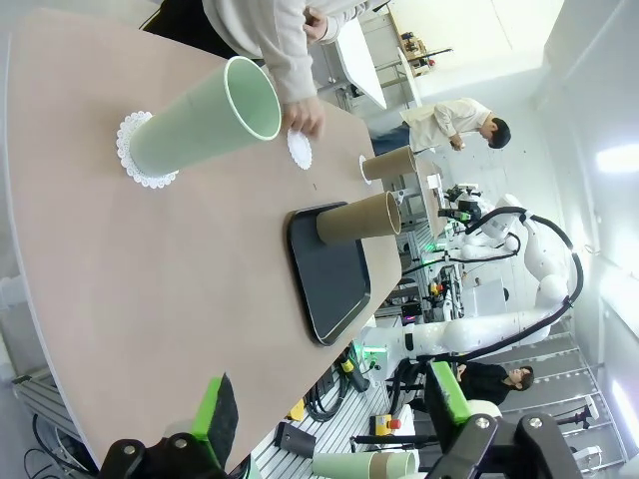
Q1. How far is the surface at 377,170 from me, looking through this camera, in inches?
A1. 42.7 in.

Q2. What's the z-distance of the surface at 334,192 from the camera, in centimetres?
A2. 86.4 cm.

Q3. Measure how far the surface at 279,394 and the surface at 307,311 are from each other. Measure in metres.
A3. 0.161 m.

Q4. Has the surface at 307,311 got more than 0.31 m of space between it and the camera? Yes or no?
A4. Yes.

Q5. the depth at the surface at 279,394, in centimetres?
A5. 52.1 cm.

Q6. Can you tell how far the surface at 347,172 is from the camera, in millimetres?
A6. 978 mm.

